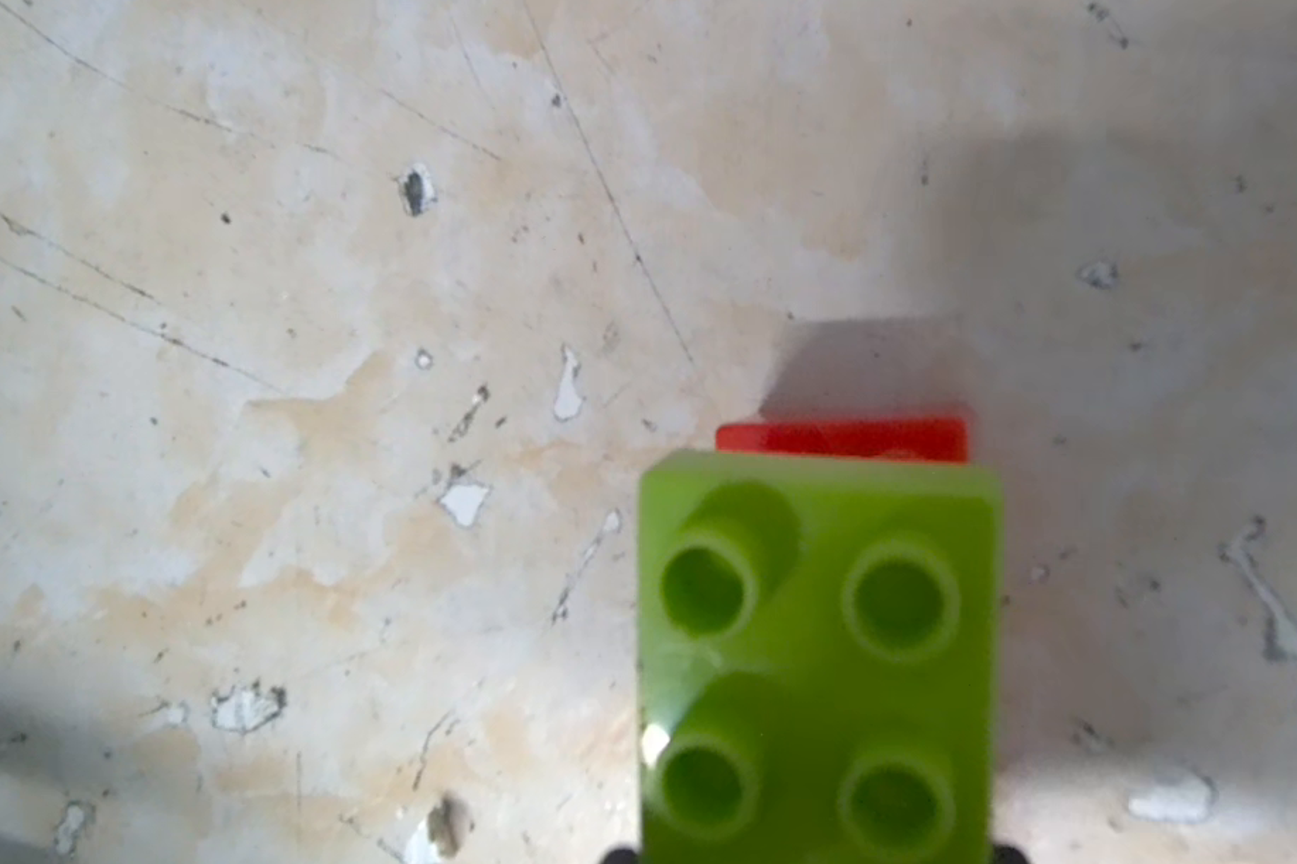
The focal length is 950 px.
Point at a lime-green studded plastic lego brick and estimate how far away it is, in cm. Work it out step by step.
Location: (813, 566)
Edge pixels: (642, 836), (987, 846)
Apparent size = sqrt((987 - 642)**2 + (846 - 836)**2) = 345 px
True size ~ 2.8 cm
Distance from the camera = focal length * true size / apparent size = 950 * 2.8 / 345 = 7.7 cm
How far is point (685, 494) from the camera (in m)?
0.076
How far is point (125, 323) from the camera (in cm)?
15.5
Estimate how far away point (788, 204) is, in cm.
13.1
